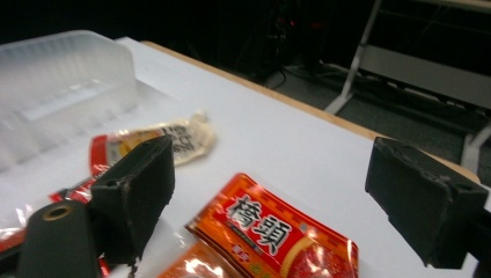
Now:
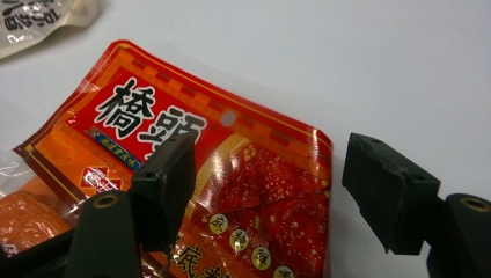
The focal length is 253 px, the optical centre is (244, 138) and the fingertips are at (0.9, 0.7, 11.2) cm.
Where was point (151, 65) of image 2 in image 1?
[257, 190]
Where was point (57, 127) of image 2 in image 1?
[208, 217]
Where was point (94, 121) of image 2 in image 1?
[227, 216]
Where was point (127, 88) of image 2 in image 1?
[244, 200]
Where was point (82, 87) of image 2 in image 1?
[218, 196]
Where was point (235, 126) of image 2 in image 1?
[307, 232]
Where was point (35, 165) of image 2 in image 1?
[202, 237]
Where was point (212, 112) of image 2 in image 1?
[294, 223]
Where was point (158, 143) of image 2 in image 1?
[264, 235]
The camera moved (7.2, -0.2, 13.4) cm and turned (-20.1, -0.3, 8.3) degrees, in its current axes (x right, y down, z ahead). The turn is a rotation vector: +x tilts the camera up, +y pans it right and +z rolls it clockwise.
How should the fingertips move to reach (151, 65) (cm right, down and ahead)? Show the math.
In image 1: (257, 190)
Lens distortion: small
Corrected for the turn = (257, 190) rotated by (20.1, 0.3, -8.3) degrees = (259, 98)
Disparity in x = 259 - 151 = 108 px
Pixels from centre = 259 - 244 = 15 px
Depth = (focal length * move right - pixels from centre * move ahead) / disparity = (253 * 7.2 - 15 * 13.4) / 108 = (1821.6 - 201) / 108 = 1620.6 / 108 = 15.0 cm
Right of the camera = (x - centre x) * depth / focal length = (151 - 244) * 15.0 / 253 = -5.5 cm
Down from the camera = (y - centre y) * depth / focal length = (65 - 138) * 15.0 / 253 = -4.3 cm
From the fingertips = (right, down, depth) - fingertips = (-5.5, -4.3, 15.0) - (0.9, 0.7, 11.2) = (-6.4, -5.0, 3.8) cm
Would the fingertips close on that exact spot? no
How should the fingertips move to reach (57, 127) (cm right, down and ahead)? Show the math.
In image 1: (208, 217)
Lens distortion: small
Corrected for the turn = (208, 217) rotated by (20.1, 0.3, -8.3) degrees = (216, 130)
Disparity in x = 216 - 57 = 159 px
Pixels from centre = 216 - 244 = -28 px
Depth = (focal length * move right - pixels from centre * move ahead) / disparity = (253 * 7.2 - (-28) * 13.4) / 159 = (1821.6 - (-375.2)) / 159 = 2196.8 / 159 = 13.8 cm
Right of the camera ≈ -10.4 cm
Down from the camera ≈ -0.6 cm
From the fingertips = (right, down, depth) - fingertips = (-10.4, -0.6, 13.8) - (0.9, 0.7, 11.2) = (-11.3, -1.3, 2.6) cm
Would the fingertips close on that exact spot? no
